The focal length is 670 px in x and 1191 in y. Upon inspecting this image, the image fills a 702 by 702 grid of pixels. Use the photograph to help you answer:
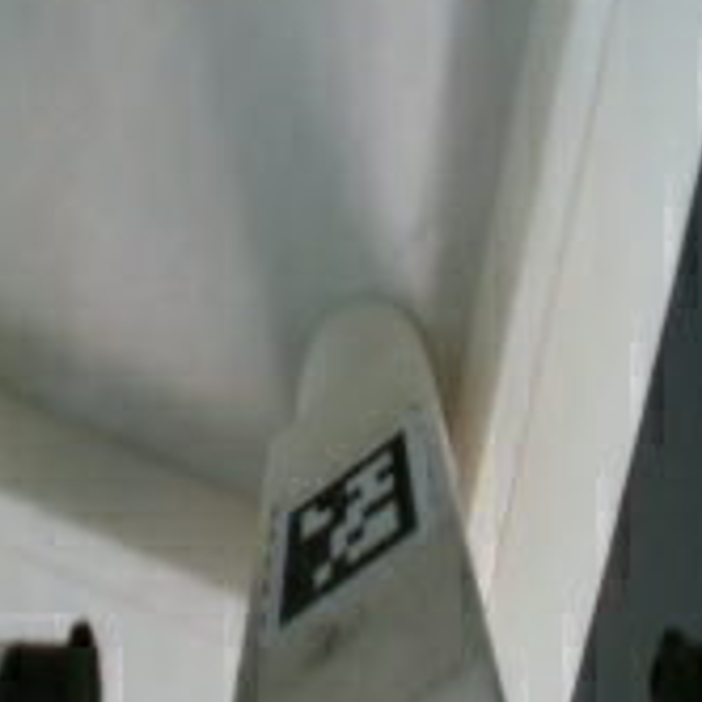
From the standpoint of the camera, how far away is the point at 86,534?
0.133 metres

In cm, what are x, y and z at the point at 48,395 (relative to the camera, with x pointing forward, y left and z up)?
(15.1, 6.9, -0.6)

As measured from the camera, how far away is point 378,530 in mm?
91

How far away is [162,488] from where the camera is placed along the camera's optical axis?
0.148 m

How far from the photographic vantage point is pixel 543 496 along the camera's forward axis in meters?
0.132

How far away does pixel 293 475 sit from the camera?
114mm

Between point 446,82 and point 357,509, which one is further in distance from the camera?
point 446,82

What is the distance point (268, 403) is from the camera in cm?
15.3

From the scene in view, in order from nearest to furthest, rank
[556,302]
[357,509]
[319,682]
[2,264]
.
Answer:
[319,682] → [357,509] → [556,302] → [2,264]

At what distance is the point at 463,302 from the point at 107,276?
7.9cm

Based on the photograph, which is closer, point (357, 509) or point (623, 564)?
point (357, 509)

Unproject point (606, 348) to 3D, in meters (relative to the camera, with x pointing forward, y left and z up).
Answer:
(0.127, -0.048, 0.000)

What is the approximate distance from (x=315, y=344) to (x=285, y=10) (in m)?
0.041

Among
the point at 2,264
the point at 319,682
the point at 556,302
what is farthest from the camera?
the point at 2,264

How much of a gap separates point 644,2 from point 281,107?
7.1 cm

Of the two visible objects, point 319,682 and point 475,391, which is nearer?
point 319,682

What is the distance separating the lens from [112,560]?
134 millimetres

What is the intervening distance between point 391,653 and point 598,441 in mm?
72

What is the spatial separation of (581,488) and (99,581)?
9.6 cm

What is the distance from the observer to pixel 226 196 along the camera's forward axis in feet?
0.476

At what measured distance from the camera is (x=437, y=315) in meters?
0.151

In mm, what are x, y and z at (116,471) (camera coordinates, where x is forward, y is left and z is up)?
(147, 52, -15)
